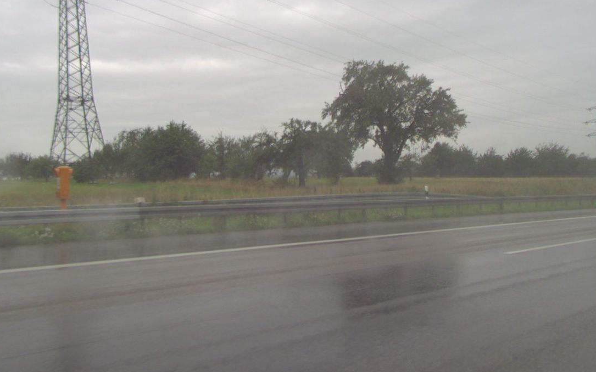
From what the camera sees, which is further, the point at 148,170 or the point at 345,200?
the point at 148,170

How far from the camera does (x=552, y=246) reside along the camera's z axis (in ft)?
41.1

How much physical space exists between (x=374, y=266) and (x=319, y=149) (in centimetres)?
3205

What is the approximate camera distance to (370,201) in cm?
2120

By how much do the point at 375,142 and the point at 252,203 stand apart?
4333 cm

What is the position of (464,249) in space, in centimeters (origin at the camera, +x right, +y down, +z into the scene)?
(353, 130, 1185)

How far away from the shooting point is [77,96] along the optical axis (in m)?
60.3

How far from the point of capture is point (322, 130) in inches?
1700

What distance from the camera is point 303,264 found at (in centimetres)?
956

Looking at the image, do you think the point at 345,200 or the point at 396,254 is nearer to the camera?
the point at 396,254

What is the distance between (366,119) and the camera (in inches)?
2209

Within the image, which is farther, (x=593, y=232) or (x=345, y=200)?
(x=345, y=200)

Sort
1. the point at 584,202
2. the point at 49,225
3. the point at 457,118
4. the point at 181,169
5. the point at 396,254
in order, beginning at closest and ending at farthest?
the point at 396,254 < the point at 49,225 < the point at 584,202 < the point at 457,118 < the point at 181,169

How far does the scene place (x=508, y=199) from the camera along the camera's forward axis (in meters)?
28.4

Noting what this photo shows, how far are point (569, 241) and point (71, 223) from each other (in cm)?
1327

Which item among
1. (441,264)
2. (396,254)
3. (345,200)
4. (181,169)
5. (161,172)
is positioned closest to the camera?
(441,264)

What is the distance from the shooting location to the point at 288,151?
45219 mm

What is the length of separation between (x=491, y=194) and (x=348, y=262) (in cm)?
2549

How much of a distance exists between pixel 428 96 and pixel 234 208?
4820 cm

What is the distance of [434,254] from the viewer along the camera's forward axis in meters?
11.0

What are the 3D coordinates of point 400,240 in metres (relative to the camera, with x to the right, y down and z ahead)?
(2.48, 1.27, 13.42)

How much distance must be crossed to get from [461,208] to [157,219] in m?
15.4

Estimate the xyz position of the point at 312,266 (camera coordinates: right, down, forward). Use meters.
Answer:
(0.23, 1.32, 9.25)
